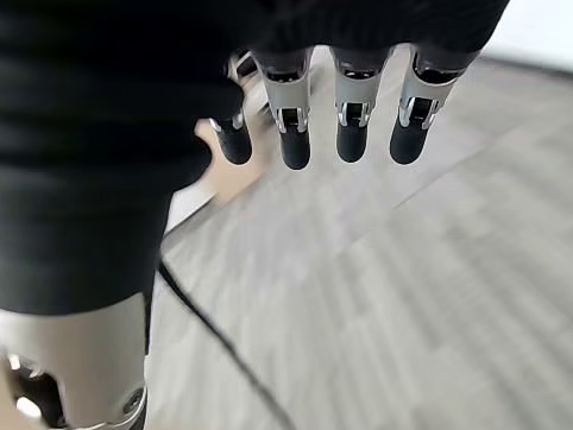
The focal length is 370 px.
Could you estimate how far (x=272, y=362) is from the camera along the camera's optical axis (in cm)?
106.5

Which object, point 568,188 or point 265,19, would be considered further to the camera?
point 568,188

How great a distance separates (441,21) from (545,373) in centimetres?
77.9

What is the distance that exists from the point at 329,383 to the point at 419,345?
0.236 metres

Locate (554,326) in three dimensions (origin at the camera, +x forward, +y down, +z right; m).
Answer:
(0.696, 0.206, 0.494)

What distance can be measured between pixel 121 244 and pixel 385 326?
0.938 meters

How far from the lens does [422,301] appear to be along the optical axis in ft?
2.955

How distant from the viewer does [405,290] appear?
0.950 m

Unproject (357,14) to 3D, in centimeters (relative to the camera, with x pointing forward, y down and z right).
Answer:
(7.6, -3.8, 1.3)

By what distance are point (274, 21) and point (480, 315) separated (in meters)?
0.869

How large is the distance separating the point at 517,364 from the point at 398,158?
702 mm

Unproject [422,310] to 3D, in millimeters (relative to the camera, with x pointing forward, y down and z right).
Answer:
(882, 226, 320)

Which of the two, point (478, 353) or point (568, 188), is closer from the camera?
point (478, 353)

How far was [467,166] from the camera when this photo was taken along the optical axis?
111.6 cm

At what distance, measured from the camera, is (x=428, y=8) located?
0.077 meters

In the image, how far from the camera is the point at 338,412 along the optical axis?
0.832 m

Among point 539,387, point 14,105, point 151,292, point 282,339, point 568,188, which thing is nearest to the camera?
point 14,105

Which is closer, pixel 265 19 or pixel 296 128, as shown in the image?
pixel 265 19

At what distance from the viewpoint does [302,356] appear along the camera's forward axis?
1.010 metres

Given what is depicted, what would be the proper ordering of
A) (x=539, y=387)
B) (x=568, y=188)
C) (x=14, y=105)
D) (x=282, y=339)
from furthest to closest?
1. (x=282, y=339)
2. (x=568, y=188)
3. (x=539, y=387)
4. (x=14, y=105)

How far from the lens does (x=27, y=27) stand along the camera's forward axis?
1.69 inches

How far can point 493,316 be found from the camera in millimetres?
774
